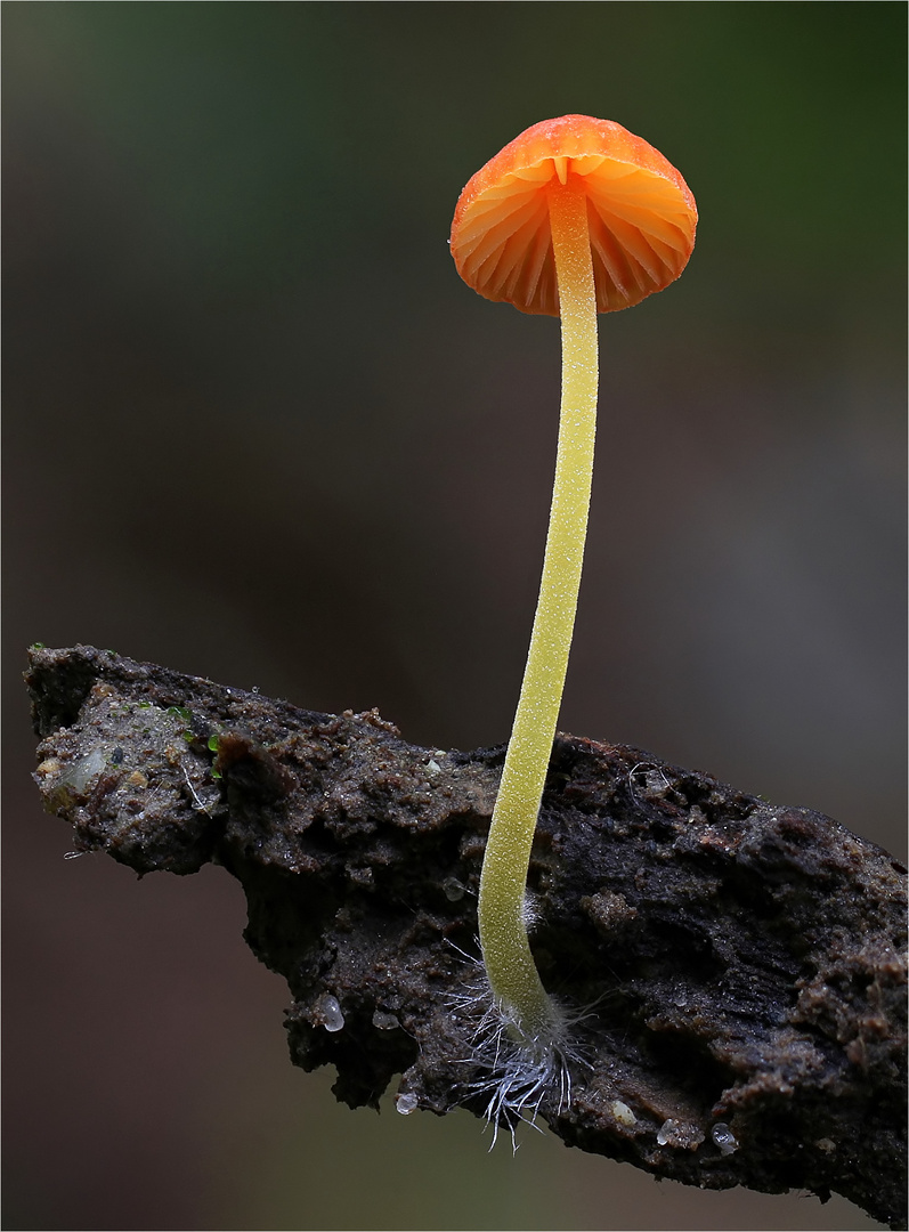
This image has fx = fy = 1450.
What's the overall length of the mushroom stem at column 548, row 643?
Roughly 1.3 inches

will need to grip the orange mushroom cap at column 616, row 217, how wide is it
Roughly 0.4 inches

